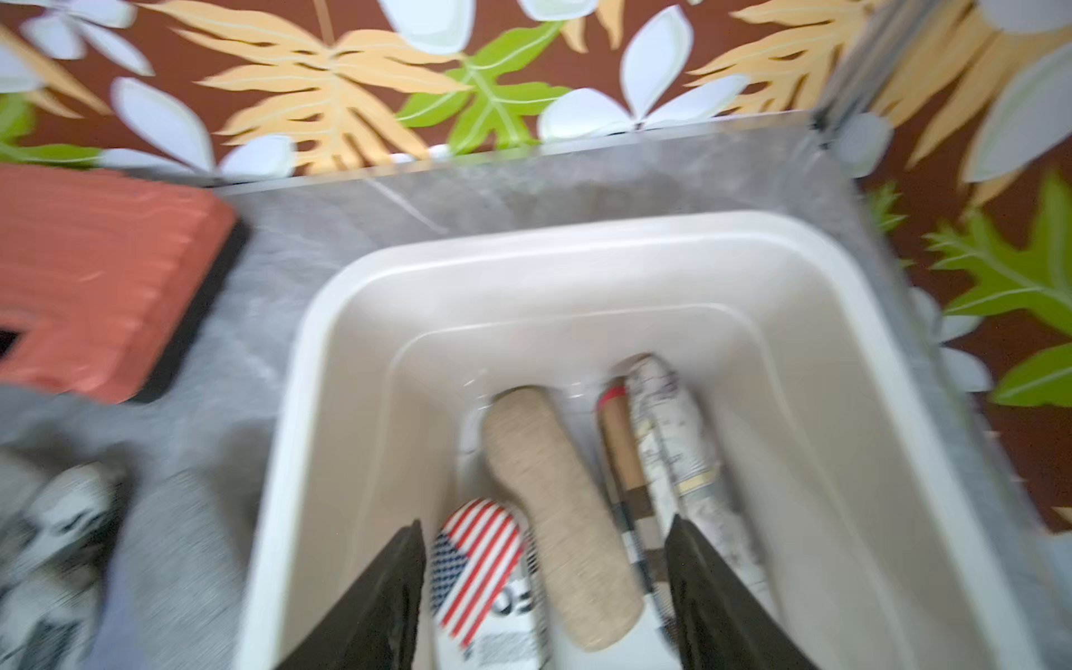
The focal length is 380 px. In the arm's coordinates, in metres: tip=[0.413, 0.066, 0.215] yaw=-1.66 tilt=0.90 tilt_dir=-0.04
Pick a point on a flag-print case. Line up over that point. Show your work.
Flag-print case: at (482, 556)
Spot straight below the gripper: (549, 533)
Gap right in the image ≈ -0.040 m
Gap up in the image ≈ -0.012 m
Image right, in the arm's axes = (cos(yaw), sin(yaw)) = (cos(-1.66), sin(-1.66)) = (-0.089, -0.996)
Image up, in the arm's axes = (-sin(yaw), cos(yaw)) = (0.996, -0.089)
Move = gap right × image right + gap up × image up = -0.040 × (-0.089, -0.996) + (-0.012) × (0.996, -0.089) = (-0.008, 0.041) m
Goal = tip + move = (0.413, 0.066) + (-0.008, 0.041) = (0.405, 0.107) m
Length of the move = √((-0.008)² + 0.041²) = 0.042 m
Already lined up (within 0.02 m)? 0.042 ≥ 0.02, so no
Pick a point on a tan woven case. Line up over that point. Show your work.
Tan woven case: at (558, 510)
Spot straight below the gripper: (549, 533)
Gap right in the image ≈ 0.006 m
Gap up in the image ≈ 0.013 m
Image right, in the arm's axes = (cos(yaw), sin(yaw)) = (cos(-1.66), sin(-1.66)) = (-0.089, -0.996)
Image up, in the arm's axes = (-sin(yaw), cos(yaw)) = (0.996, -0.089)
Move = gap right × image right + gap up × image up = 0.006 × (-0.089, -0.996) + 0.013 × (0.996, -0.089) = (0.012, -0.007) m
Goal = tip + move = (0.413, 0.066) + (0.012, -0.007) = (0.425, 0.059) m
Length of the move = √(0.012² + (-0.007)²) = 0.014 m
Already lined up (within 0.02 m)? 0.014 < 0.02, so yes
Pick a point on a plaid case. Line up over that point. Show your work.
Plaid case: at (623, 464)
Spot straight below the gripper: (549, 533)
Gap right in the image ≈ 0.049 m
Gap up in the image ≈ 0.038 m
Image right, in the arm's axes = (cos(yaw), sin(yaw)) = (cos(-1.66), sin(-1.66)) = (-0.089, -0.996)
Image up, in the arm's axes = (-sin(yaw), cos(yaw)) = (0.996, -0.089)
Move = gap right × image right + gap up × image up = 0.049 × (-0.089, -0.996) + 0.038 × (0.996, -0.089) = (0.033, -0.052) m
Goal = tip + move = (0.413, 0.066) + (0.033, -0.052) = (0.446, 0.014) m
Length of the move = √(0.033² + (-0.052)²) = 0.062 m
Already lined up (within 0.02 m)? 0.062 ≥ 0.02, so no
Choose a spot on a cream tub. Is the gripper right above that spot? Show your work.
Cream tub: at (579, 232)
Spot straight below the gripper: (549, 533)
Gap right in the image ≈ 0.017 m
Gap up in the image ≈ 0.112 m
Image right, in the arm's axes = (cos(yaw), sin(yaw)) = (cos(-1.66), sin(-1.66)) = (-0.089, -0.996)
Image up, in the arm's axes = (-sin(yaw), cos(yaw)) = (0.996, -0.089)
Move = gap right × image right + gap up × image up = 0.017 × (-0.089, -0.996) + 0.112 × (0.996, -0.089) = (0.110, -0.027) m
Goal = tip + move = (0.413, 0.066) + (0.110, -0.027) = (0.523, 0.039) m
Length of the move = √(0.110² + (-0.027)²) = 0.113 m
Lined up (within 0.02 m)? 0.113 ≥ 0.02, so no
